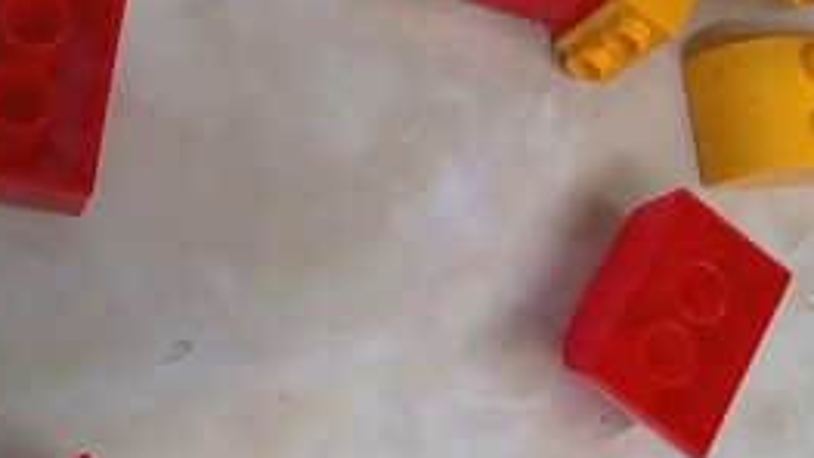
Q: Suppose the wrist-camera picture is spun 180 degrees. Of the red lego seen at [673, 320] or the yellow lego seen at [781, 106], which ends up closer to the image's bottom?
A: The yellow lego
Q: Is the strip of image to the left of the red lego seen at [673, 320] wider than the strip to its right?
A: Yes
